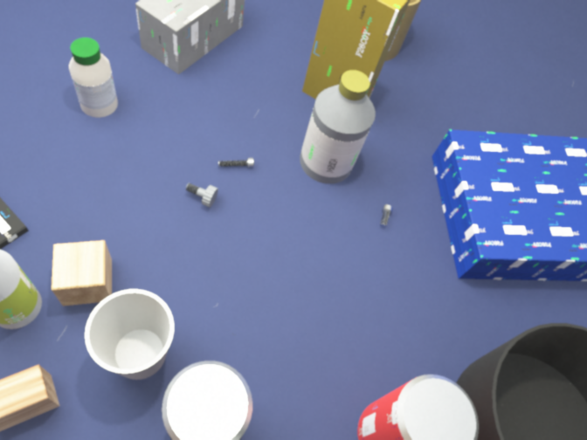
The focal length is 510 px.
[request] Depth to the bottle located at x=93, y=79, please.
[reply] 57.4 cm
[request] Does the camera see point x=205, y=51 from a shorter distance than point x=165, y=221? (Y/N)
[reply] N
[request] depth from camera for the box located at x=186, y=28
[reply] 63.1 cm
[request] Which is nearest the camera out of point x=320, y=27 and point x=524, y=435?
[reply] point x=524, y=435
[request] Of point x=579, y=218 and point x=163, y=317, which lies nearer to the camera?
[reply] point x=163, y=317
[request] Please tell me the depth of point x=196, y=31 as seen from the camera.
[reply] 65.3 cm
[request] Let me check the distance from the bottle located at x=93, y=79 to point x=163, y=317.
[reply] 29.3 cm
